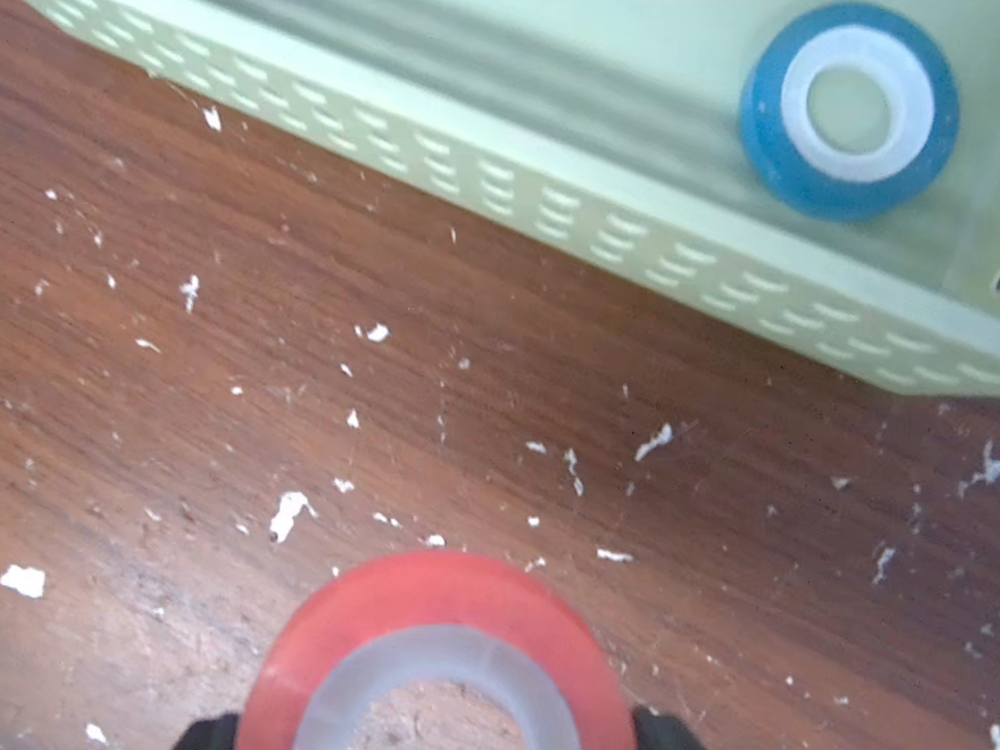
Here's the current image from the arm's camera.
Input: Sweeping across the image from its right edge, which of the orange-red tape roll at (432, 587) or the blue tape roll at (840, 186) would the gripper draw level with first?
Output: the blue tape roll
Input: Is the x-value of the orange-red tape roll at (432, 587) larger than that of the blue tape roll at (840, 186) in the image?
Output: no
